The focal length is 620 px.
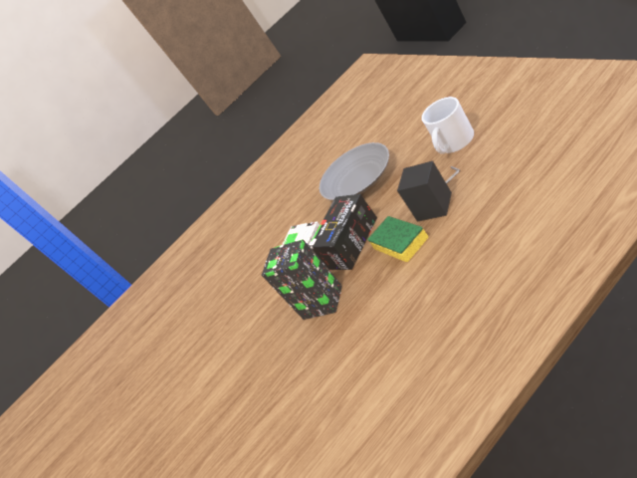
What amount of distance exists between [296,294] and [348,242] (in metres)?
0.153

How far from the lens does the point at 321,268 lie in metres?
1.132

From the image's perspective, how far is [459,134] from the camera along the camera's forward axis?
1.247 meters

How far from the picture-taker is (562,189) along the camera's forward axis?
1.029 meters

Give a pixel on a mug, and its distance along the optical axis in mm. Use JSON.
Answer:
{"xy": [449, 128], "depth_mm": 1236}

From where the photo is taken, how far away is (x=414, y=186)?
1.116m

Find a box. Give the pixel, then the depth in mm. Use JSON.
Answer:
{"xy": [424, 191], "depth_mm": 1118}

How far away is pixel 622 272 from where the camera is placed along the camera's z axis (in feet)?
2.906

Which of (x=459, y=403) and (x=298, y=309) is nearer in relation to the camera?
(x=459, y=403)

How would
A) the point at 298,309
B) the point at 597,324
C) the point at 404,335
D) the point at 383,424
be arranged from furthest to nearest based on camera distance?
the point at 597,324, the point at 298,309, the point at 404,335, the point at 383,424

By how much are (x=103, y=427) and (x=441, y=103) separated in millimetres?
971

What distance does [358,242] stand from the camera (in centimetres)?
121.3

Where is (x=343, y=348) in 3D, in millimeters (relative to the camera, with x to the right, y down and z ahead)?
(44, 187, 1064)

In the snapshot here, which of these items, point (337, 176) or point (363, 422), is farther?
point (337, 176)

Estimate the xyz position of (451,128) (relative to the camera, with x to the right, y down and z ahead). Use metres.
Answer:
(0.267, -0.221, 1.236)

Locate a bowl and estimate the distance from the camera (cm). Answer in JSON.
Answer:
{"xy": [354, 170], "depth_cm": 142.9}

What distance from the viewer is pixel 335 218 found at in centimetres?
121.2

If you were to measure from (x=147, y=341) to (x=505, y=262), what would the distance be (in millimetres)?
842

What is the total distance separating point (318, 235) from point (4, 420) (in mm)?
955

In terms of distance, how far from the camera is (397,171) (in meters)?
1.337
